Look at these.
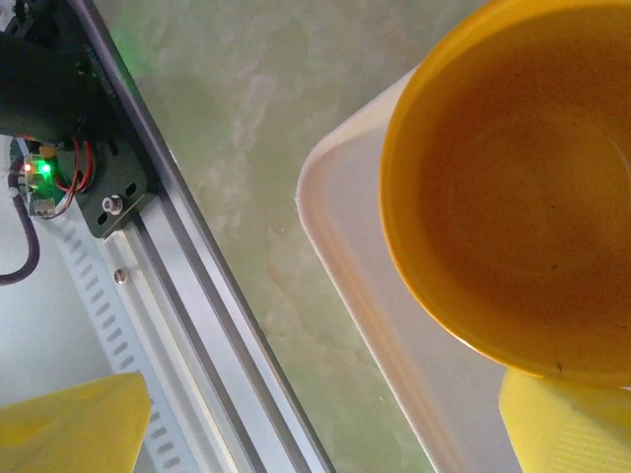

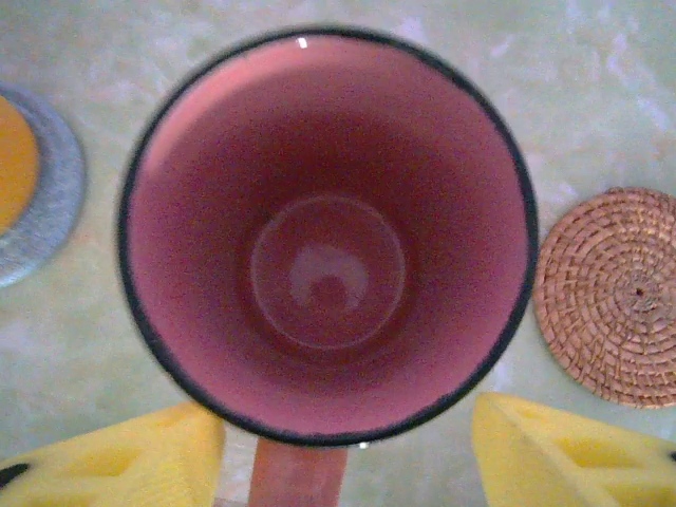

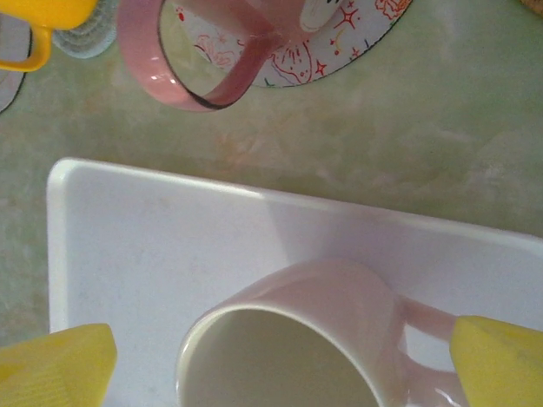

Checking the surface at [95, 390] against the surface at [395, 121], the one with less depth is the surface at [95, 390].
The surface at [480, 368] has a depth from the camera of 81 millimetres.
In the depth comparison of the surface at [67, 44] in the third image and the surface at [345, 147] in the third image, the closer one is the surface at [345, 147] in the third image.
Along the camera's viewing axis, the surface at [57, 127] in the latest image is 305 millimetres out.
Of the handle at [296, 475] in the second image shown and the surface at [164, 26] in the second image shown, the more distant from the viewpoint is the surface at [164, 26] in the second image shown.
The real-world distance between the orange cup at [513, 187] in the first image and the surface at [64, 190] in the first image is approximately 304 millimetres.
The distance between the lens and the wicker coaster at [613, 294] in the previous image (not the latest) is 201 millimetres.
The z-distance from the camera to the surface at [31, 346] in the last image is 77 millimetres.
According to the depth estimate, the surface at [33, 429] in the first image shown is 70 millimetres from the camera.
